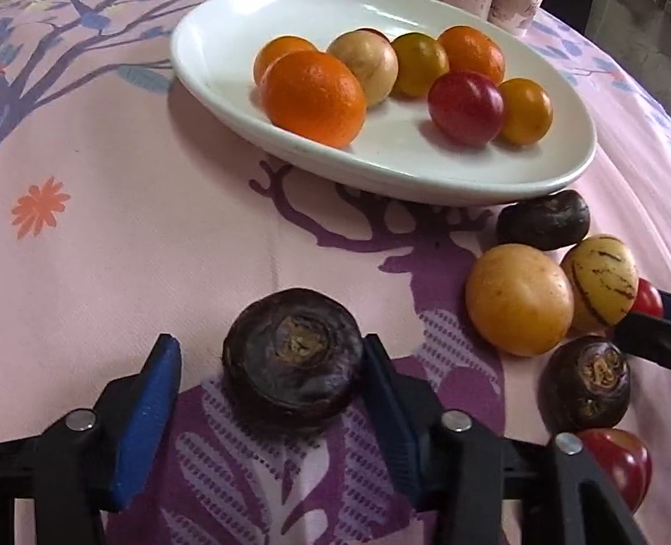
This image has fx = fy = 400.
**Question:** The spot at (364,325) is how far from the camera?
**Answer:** 13.8 centimeters.

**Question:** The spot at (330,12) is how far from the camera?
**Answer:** 26.4 centimeters.

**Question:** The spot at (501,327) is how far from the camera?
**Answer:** 13.0 centimeters.

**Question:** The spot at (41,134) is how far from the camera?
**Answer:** 16.5 centimeters.

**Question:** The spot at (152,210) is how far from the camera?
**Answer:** 14.9 centimeters.

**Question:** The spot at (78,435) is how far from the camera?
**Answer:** 6.4 centimeters.

